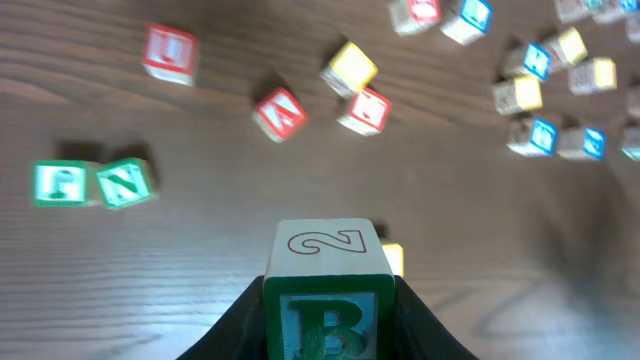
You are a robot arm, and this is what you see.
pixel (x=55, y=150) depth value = 9.3 inches
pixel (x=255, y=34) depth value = 11.0 inches
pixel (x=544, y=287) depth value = 15.4 inches
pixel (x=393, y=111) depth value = 12.7 inches
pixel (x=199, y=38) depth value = 10.5 inches
